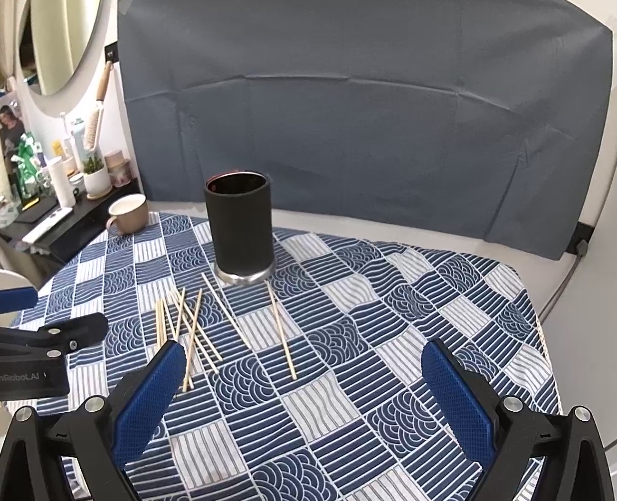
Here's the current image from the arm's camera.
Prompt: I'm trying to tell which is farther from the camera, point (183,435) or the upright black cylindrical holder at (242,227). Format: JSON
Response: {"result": "upright black cylindrical holder at (242,227)"}

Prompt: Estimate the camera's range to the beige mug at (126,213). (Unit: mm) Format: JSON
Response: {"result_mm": 572}

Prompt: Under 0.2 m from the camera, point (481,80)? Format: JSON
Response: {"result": false}

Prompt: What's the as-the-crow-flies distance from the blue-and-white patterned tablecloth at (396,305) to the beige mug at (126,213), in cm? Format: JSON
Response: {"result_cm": 59.4}

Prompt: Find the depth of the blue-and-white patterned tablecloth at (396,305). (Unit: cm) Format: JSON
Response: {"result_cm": 45.2}

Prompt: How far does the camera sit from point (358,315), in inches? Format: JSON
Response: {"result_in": 17.2}

